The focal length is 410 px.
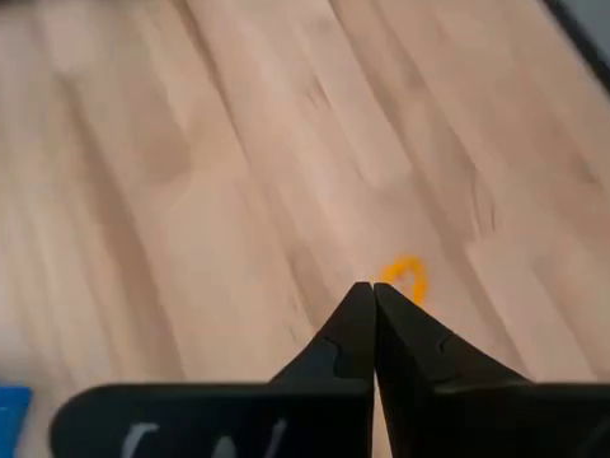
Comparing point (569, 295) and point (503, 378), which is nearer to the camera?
point (503, 378)

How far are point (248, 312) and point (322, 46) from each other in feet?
0.892

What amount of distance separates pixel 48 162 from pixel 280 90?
23.0 cm

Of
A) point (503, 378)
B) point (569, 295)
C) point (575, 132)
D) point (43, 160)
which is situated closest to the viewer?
point (503, 378)

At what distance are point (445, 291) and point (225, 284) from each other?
0.187 m

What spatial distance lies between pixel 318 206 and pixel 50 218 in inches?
9.64

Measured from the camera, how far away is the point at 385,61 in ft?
1.337

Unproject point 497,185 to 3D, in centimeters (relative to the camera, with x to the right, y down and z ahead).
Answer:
(17.5, -4.0, 36.0)

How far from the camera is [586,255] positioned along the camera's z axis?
336 millimetres

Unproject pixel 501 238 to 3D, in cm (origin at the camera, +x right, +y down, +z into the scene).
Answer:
(17.2, 0.8, 34.7)

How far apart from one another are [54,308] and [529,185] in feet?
1.415

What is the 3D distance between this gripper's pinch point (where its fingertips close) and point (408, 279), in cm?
24.7

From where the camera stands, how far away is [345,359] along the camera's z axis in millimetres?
65

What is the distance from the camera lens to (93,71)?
0.433m

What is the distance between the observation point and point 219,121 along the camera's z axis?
40.4 cm

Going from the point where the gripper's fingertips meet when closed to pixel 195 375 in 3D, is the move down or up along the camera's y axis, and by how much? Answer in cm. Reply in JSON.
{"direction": "down", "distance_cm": 9.9}

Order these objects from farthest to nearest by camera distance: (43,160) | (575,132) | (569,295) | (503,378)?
(43,160), (575,132), (569,295), (503,378)

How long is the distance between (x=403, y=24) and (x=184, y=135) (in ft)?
0.814

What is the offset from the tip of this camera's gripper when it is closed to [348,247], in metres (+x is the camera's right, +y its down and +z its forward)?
(0.020, -0.004, 0.248)

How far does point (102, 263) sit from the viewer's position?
0.373 m

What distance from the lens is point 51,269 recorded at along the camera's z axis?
1.236 ft

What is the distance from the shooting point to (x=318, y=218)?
366 mm

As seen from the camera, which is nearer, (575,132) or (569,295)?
(569,295)

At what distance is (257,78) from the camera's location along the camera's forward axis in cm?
41.3

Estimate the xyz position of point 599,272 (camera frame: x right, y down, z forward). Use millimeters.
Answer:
(252, 37, 330)

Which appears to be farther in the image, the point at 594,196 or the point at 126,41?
the point at 126,41

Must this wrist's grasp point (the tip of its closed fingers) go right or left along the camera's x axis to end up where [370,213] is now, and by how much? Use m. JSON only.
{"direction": "right", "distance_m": 0.040}
